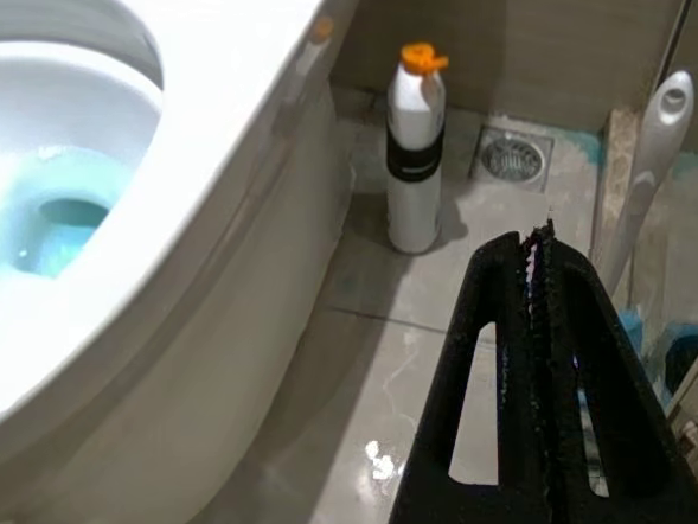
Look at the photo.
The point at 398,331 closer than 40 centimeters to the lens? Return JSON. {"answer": false}
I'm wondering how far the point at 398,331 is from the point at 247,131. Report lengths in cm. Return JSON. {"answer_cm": 43.0}
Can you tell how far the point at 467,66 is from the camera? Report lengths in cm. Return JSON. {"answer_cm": 101.3}
